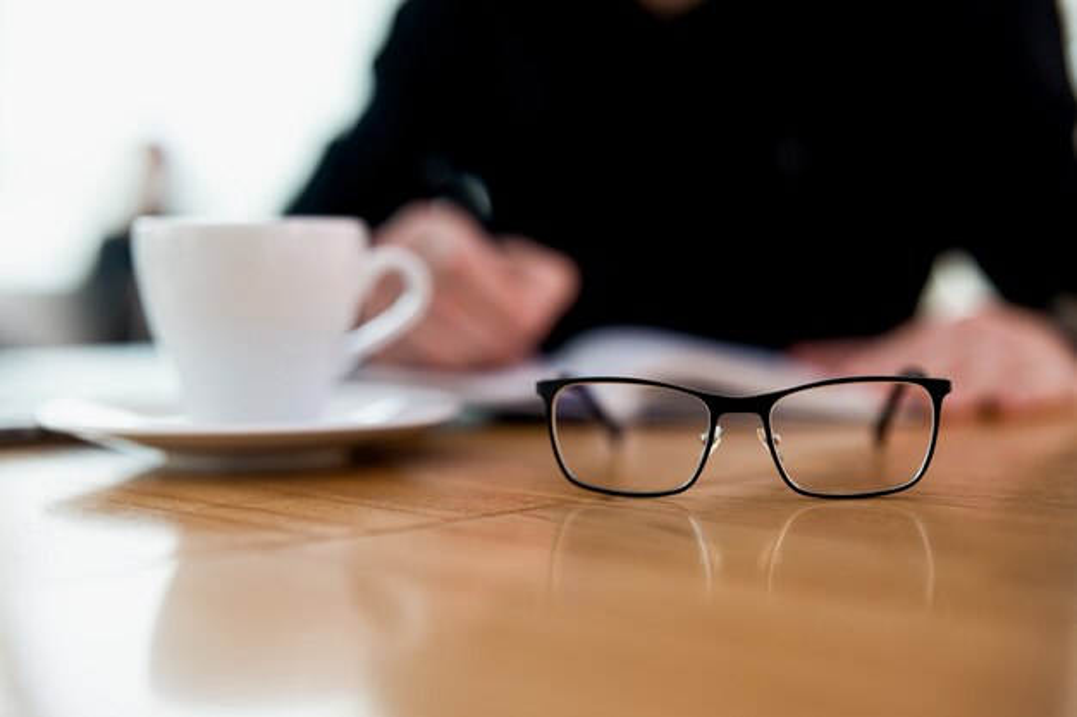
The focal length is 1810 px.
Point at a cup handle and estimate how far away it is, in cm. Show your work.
Pixel: (396, 310)
Edges: (350, 372), (413, 253)
Size in pixels = sqrt((413 - 350)^2 + (372 - 253)^2) = 135 px
True size ≈ 5.3 cm
Distance from the camera = focal length * true size / size in pixels = 1810 * 5.3 / 135 = 71.1 cm
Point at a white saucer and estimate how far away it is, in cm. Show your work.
Pixel: (253, 439)
Edges: (43, 425), (460, 411)
Size in pixels = sqrt((460 - 43)^2 + (425 - 411)^2) = 417 px
True size ≈ 13.9 cm
Distance from the camera = focal length * true size / size in pixels = 1810 * 13.9 / 417 = 60.3 cm
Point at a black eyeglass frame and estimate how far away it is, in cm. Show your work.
Pixel: (756, 410)
Edges: (549, 427), (938, 420)
Size in pixels = sqrt((938 - 549)^2 + (427 - 420)^2) = 389 px
True size ≈ 12.0 cm
Distance from the camera = focal length * true size / size in pixels = 1810 * 12.0 / 389 = 55.8 cm
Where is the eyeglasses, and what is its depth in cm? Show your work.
Pixel: (790, 430)
Edges: (549, 434), (938, 430)
Size in pixels = sqrt((938 - 549)^2 + (434 - 430)^2) = 389 px
True size ≈ 14.2 cm
Distance from the camera = focal length * true size / size in pixels = 1810 * 14.2 / 389 = 66.1 cm
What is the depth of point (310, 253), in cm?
62.5
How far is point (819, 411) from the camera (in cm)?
71.9
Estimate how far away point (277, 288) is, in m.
0.62
